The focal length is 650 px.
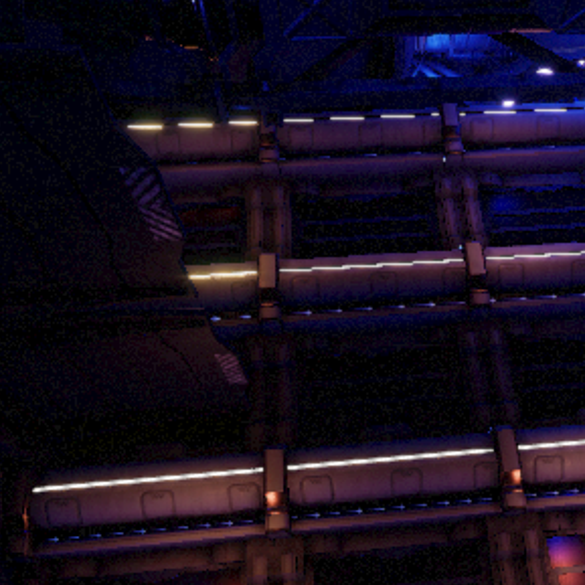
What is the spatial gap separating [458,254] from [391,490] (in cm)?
592

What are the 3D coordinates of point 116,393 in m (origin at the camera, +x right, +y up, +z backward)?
(-3.13, -1.95, -12.63)

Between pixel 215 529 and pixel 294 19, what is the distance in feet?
32.4

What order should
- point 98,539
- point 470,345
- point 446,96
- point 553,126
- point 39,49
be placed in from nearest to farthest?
point 39,49 → point 446,96 → point 98,539 → point 470,345 → point 553,126

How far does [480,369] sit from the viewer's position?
14.7 m

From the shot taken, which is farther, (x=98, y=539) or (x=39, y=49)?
(x=98, y=539)

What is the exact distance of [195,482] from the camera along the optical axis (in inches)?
518

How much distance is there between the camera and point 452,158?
1708cm

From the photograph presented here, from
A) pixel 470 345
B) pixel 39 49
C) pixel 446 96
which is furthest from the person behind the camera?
pixel 470 345

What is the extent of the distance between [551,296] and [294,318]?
20.3 feet

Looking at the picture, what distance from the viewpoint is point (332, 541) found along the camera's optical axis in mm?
13190

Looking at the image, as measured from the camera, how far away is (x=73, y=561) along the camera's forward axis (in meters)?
13.6

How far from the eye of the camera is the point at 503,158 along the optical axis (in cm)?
1712

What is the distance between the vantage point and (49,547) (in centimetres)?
1319

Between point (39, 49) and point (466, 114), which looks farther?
point (466, 114)

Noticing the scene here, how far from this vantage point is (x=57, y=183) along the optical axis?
7.53 meters

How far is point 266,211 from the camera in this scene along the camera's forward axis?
17.6 metres

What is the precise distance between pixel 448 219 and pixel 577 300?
4.01 m

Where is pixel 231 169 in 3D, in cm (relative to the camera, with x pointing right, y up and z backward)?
(-138, 308, -1766)

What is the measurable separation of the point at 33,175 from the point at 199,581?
9.35 meters

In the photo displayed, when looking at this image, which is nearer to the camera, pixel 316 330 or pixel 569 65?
pixel 569 65

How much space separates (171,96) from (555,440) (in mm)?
10002

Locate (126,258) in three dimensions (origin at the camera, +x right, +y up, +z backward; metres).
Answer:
(-1.99, 0.37, -8.74)
